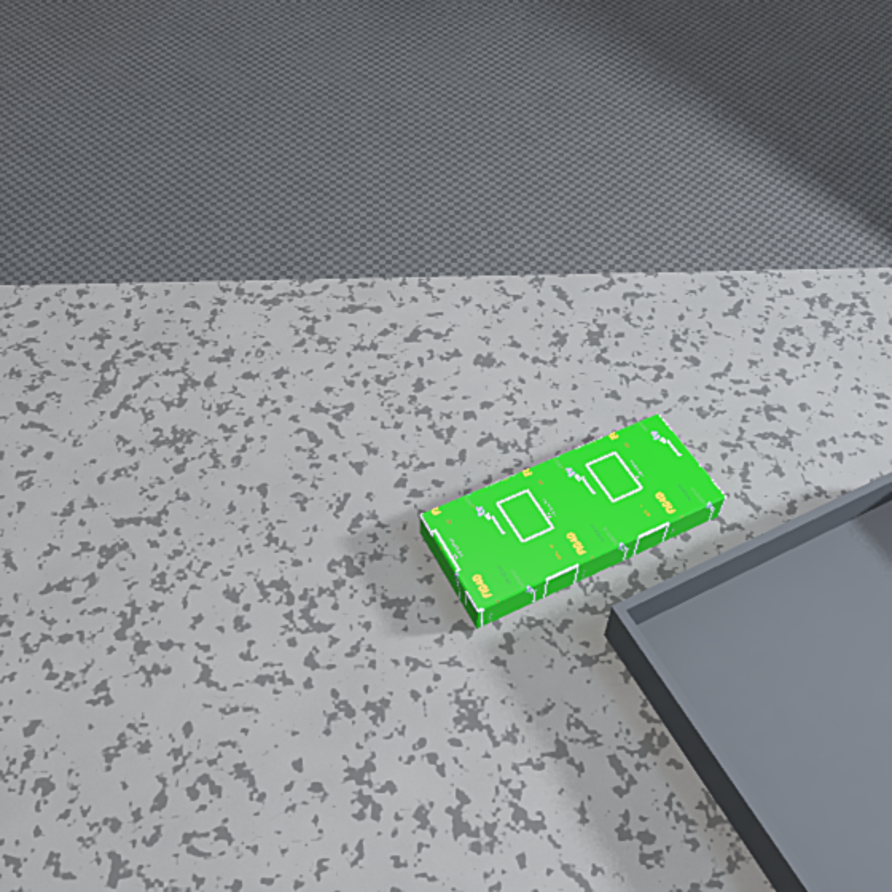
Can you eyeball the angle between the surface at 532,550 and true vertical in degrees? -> 90
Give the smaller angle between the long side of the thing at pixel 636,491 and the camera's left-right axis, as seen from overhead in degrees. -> 27
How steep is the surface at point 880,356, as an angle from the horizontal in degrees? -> 0
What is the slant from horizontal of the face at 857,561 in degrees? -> 0
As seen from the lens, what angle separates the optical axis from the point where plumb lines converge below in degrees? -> 37
